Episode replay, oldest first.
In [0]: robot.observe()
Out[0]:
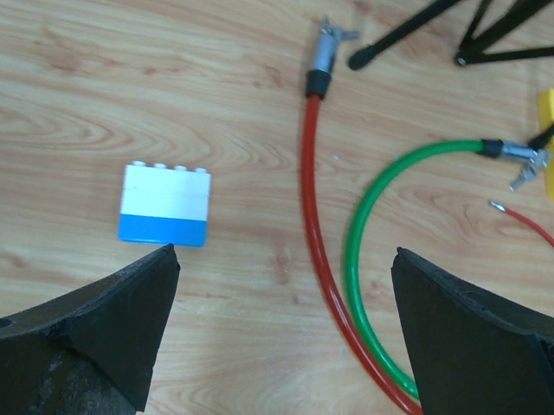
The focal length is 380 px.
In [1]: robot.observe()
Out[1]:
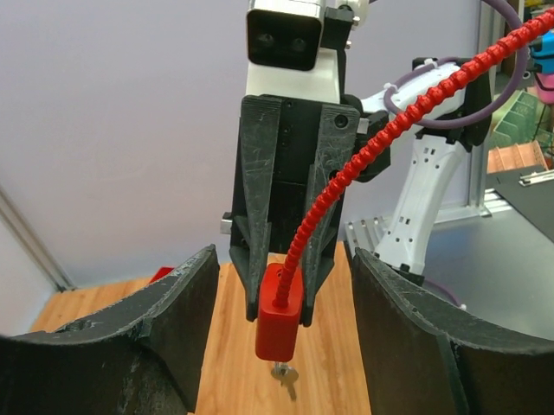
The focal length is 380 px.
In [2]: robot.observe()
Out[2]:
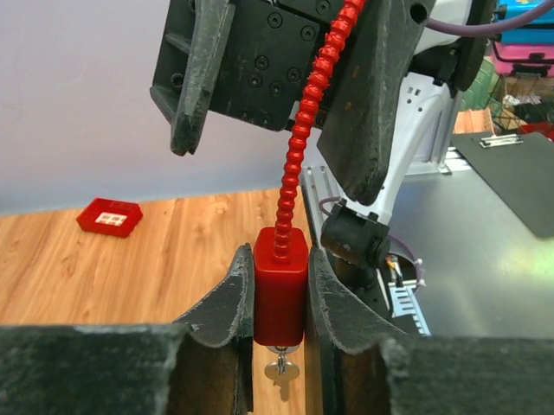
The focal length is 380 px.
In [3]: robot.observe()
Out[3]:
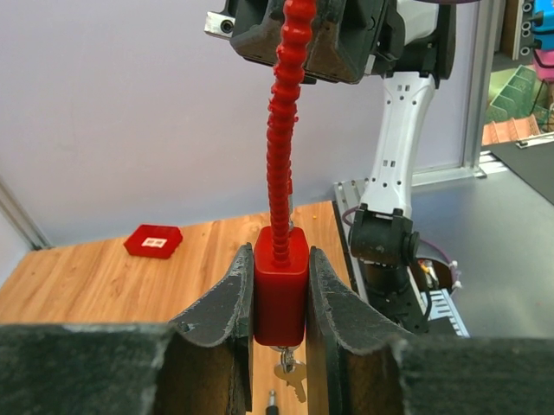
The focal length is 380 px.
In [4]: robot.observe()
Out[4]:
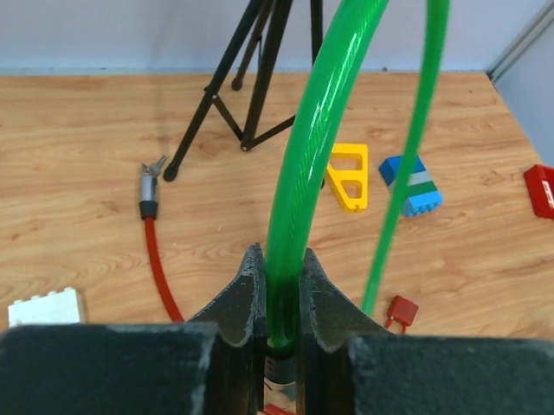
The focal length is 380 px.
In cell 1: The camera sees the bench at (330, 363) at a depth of 58.8 cm.
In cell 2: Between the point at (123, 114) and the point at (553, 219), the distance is 81.8 cm.
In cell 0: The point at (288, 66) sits 36.4 cm from the camera.
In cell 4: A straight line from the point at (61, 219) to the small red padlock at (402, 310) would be 46.1 cm long.
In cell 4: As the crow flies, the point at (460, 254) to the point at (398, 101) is 32.4 cm.
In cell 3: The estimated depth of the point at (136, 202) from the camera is 86.5 cm.
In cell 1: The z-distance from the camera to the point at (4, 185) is 81.2 cm.
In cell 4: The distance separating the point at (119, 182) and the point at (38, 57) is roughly 24.9 cm.
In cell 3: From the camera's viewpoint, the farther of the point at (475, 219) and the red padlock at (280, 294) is the point at (475, 219).
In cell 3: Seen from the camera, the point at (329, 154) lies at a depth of 80.0 cm.
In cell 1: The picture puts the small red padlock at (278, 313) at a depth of 15.2 cm.
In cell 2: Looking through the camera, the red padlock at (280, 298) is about 11.7 cm away.
